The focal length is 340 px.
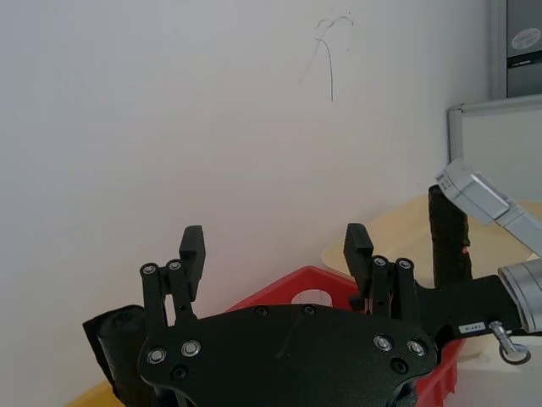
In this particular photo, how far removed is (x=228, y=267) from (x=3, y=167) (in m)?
0.31

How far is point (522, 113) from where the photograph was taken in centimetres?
76.9

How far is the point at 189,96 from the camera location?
0.45 metres

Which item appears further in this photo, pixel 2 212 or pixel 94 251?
pixel 94 251

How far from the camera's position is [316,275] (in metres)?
0.50

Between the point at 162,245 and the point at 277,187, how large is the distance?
0.692 ft

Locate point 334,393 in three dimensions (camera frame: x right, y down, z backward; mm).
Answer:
(17, 51, -90)

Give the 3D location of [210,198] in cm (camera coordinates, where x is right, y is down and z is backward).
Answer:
(-8.9, -1.2, -49.0)

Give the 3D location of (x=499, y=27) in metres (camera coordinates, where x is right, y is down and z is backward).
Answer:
(0.664, -0.524, -0.965)

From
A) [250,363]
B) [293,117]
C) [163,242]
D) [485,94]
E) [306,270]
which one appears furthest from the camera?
[485,94]

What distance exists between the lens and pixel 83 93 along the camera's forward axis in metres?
0.38

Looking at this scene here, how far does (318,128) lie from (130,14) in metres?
0.34

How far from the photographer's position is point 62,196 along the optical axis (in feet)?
1.24

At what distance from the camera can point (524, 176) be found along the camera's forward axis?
0.81 m

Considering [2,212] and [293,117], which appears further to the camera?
[293,117]

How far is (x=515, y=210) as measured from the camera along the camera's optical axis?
0.27 m

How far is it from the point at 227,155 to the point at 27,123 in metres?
0.24

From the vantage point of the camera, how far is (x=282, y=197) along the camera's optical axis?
57.5 centimetres

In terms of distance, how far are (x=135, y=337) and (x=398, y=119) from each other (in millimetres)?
699

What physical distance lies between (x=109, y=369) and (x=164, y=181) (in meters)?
0.23

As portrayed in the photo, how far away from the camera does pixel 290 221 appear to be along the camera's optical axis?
1.939 feet

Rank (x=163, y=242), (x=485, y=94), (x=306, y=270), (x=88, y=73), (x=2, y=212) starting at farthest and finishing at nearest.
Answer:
(x=485, y=94) > (x=306, y=270) > (x=163, y=242) > (x=88, y=73) > (x=2, y=212)

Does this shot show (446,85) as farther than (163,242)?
Yes
